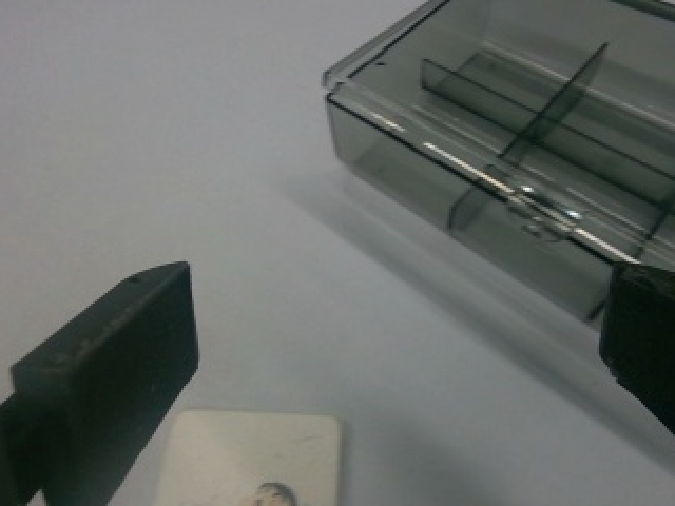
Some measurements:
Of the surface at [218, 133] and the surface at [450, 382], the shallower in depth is the surface at [450, 382].
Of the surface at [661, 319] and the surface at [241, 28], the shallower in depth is the surface at [661, 319].
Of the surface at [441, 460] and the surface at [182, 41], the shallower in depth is the surface at [441, 460].
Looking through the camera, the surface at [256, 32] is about 11.0 in away.
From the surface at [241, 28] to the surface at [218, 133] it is 3.6 in.
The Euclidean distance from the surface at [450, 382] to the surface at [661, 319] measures 3.6 in.
